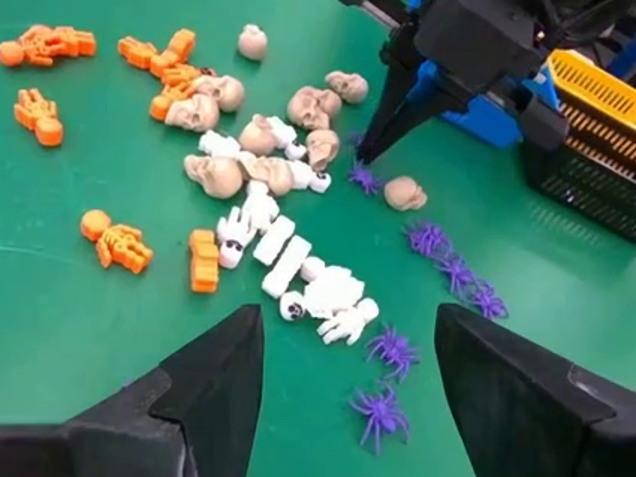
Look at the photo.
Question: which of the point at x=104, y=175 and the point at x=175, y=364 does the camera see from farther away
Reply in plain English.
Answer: The point at x=104, y=175, by depth.

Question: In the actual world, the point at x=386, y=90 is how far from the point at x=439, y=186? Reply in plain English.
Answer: Roughly 10 centimeters.

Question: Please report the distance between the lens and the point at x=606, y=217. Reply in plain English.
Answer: The point at x=606, y=217 sits about 44 centimeters away.

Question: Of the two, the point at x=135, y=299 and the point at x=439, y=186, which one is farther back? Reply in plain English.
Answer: The point at x=439, y=186, by depth.

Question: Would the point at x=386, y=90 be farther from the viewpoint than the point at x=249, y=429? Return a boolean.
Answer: True

